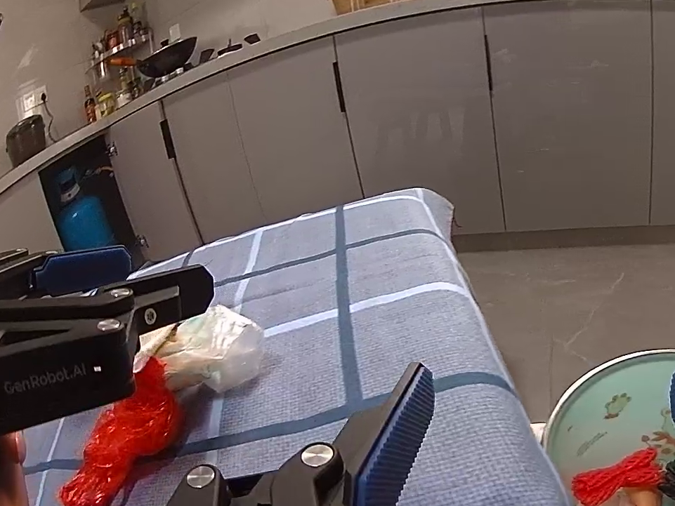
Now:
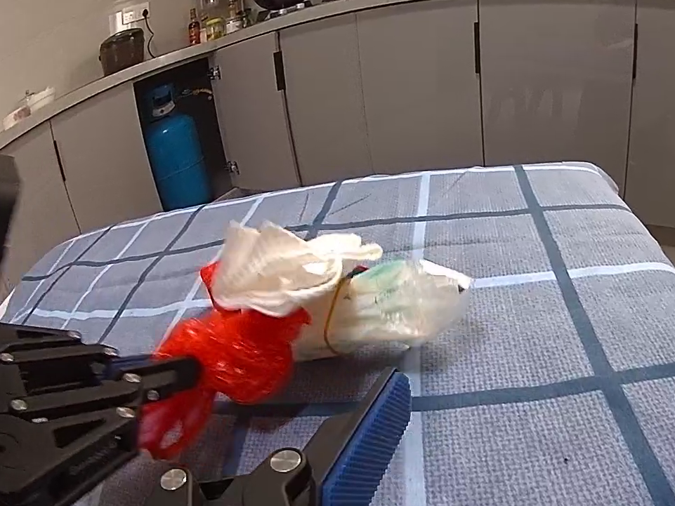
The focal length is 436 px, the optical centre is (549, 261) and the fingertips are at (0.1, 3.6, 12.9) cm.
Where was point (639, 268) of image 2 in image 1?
[416, 292]
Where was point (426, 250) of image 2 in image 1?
[243, 306]
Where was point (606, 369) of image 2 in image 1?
[357, 397]
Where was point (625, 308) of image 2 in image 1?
[390, 335]
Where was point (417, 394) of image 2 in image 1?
[215, 435]
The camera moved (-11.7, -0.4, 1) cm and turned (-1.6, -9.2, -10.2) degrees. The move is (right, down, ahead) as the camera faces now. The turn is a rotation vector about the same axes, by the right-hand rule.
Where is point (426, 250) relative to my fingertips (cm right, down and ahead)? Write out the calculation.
In image 1: (243, 306)
Lens distortion: too large to triangulate
Estimated depth ≈ 33.8 cm
Right of the camera ≈ -9.8 cm
Down from the camera ≈ -0.9 cm
Offset = (right, down, depth) - fingertips = (-9.8, -0.9, 33.8) - (0.1, 3.6, 12.9) = (-9.9, -4.5, 20.9) cm
Between the fingers? no
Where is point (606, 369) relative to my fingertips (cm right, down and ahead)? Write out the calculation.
In image 1: (357, 397)
Lens distortion: too large to triangulate
Estimated depth ≈ 23.5 cm
Right of the camera ≈ 3.1 cm
Down from the camera ≈ 6.0 cm
Offset = (right, down, depth) - fingertips = (3.1, 6.0, 23.5) - (0.1, 3.6, 12.9) = (3.0, 2.4, 10.6) cm
Between the fingers? no
